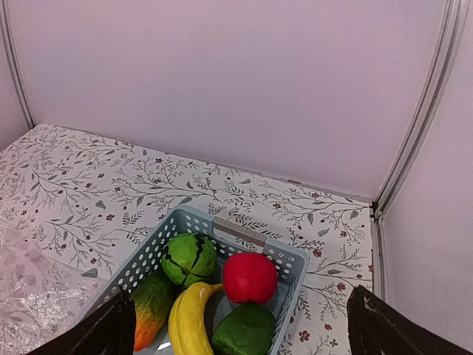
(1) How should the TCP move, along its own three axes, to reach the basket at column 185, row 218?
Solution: 7.9 cm to the left / 12.9 cm down / 24.7 cm forward
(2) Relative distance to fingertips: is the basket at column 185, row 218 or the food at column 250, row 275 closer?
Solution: the food
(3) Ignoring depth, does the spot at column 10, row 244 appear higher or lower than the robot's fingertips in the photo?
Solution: higher
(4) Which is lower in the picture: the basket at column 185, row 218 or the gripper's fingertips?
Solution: the gripper's fingertips
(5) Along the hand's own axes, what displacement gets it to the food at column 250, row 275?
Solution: 1.5 cm to the right / 15.1 cm down / 15.3 cm forward
